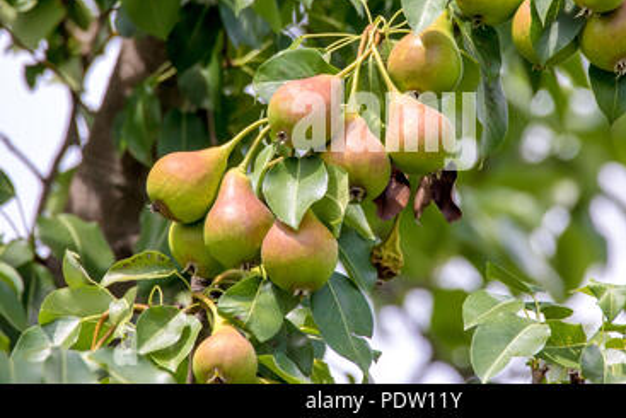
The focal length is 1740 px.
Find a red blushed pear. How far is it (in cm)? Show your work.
Pixel: (236, 222)
Opposite edges: (232, 267), (241, 169)
Apparent span = √((241 − 232)² + (267 − 169)²) = 98 px
Physical span ≈ 5.5 cm
Distance from the camera = focal length × physical span ÷ apparent span = 1740 × 5.5 ÷ 98 = 97.7 cm
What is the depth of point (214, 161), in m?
1.019
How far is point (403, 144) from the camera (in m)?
0.978
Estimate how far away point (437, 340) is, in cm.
184.5
